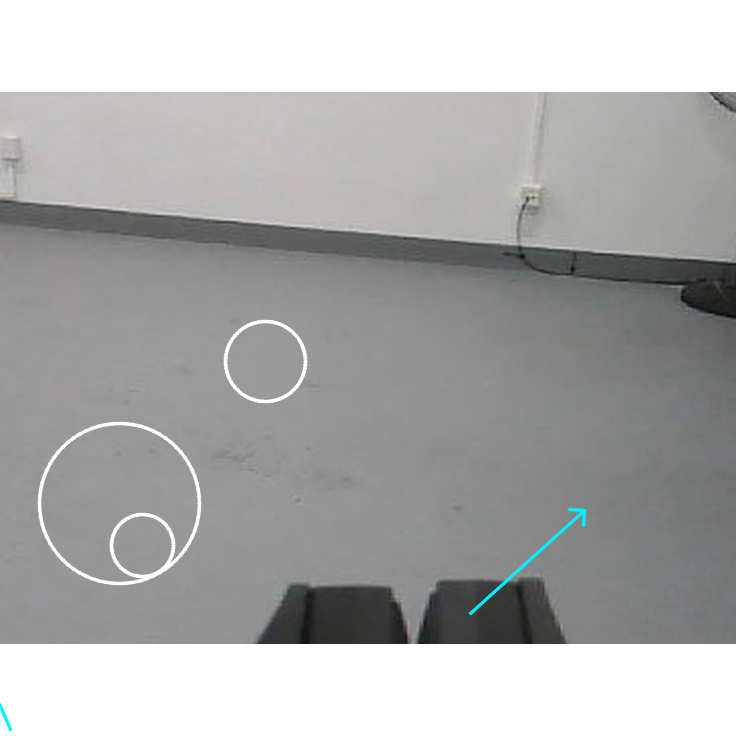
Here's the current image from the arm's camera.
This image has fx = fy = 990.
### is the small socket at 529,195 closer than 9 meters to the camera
yes

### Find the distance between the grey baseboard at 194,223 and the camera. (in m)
4.03 meters

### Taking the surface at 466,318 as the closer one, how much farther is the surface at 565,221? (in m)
0.56 meters

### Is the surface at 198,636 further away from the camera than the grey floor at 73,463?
no

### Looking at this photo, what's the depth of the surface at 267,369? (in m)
2.75 meters

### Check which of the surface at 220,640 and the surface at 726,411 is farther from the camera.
the surface at 726,411

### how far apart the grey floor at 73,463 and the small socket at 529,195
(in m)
2.23 meters

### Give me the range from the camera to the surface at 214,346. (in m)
2.91 meters

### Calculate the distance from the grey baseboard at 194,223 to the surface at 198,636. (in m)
2.65 meters

